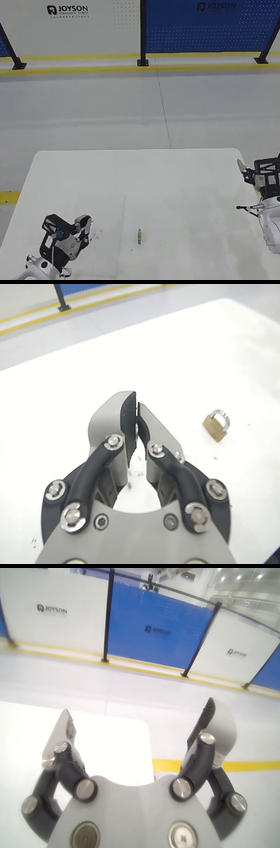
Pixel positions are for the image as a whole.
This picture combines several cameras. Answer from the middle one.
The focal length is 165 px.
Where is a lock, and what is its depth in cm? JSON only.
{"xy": [216, 427], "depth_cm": 28.4}
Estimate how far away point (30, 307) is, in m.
1.699
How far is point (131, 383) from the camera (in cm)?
38.3
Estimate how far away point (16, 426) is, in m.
0.319
